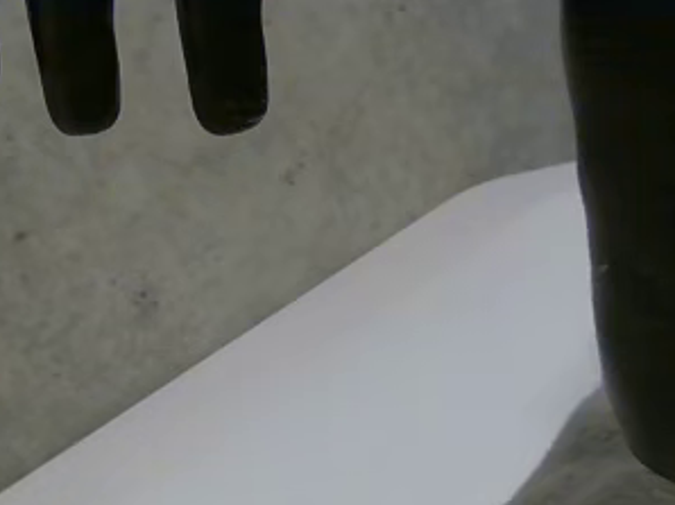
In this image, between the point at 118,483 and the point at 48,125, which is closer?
the point at 118,483

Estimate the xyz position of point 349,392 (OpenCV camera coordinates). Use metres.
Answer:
(0.008, 0.094, 0.592)

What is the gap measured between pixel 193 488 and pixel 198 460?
0.04 metres

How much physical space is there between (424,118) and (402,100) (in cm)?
3.6

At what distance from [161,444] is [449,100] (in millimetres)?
570

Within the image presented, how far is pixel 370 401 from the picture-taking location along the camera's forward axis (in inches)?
22.47

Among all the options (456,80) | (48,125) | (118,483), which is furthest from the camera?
(456,80)

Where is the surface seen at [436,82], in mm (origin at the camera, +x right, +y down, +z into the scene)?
(104, -184, 1020)

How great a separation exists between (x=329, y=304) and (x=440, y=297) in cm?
11.7

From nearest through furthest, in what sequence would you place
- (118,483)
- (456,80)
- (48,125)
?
(118,483) < (48,125) < (456,80)

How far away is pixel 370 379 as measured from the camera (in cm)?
60.4

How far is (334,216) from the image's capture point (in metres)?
0.90

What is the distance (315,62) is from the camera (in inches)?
35.68

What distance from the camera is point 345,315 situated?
75.7 centimetres

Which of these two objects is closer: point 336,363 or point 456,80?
point 336,363

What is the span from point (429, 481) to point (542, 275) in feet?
0.93

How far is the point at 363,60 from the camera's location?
0.95 meters

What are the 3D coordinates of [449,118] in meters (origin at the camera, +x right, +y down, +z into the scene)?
(0.121, -0.146, 1.029)

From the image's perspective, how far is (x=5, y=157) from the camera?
680mm

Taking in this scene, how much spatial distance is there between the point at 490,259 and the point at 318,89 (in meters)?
0.26

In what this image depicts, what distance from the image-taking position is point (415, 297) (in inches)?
29.24

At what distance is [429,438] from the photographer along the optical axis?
1.628 feet

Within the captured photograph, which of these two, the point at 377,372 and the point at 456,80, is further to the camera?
the point at 456,80
